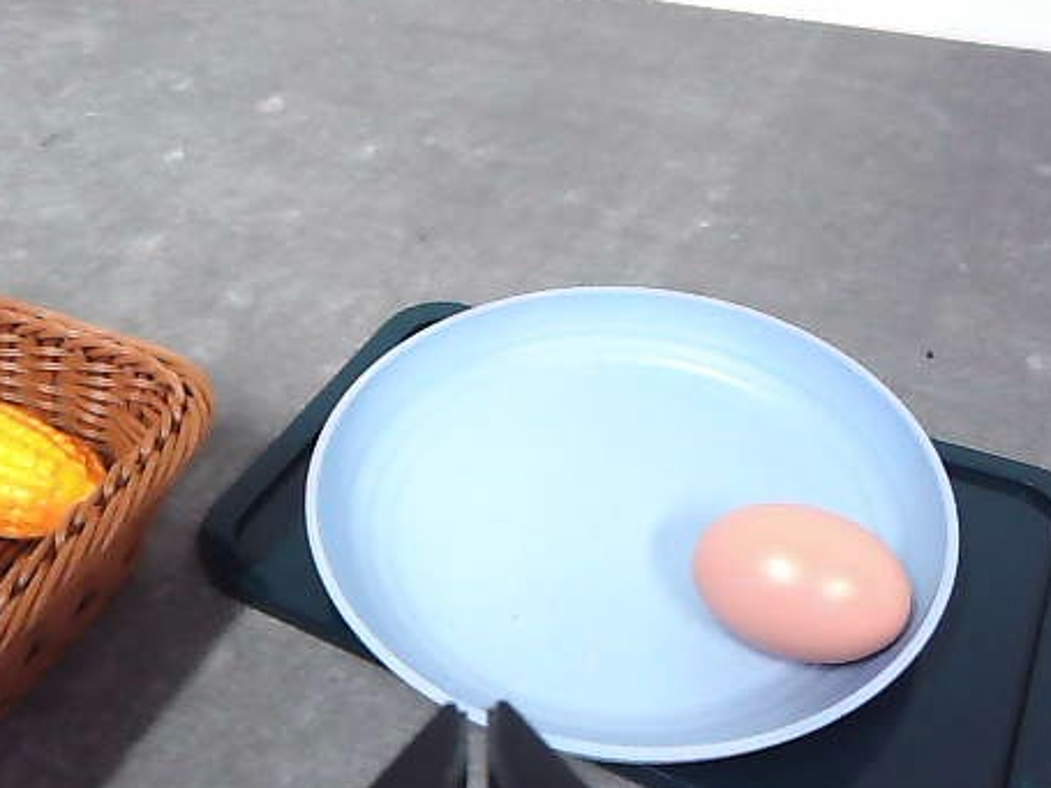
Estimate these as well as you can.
the pinkish-brown egg @ (800,581) aperture needed: 6cm
the pinkish-brown egg @ (800,581) depth value: 28cm
which nearer the light-blue plate @ (523,488) or the black tray @ (1008,719): the black tray
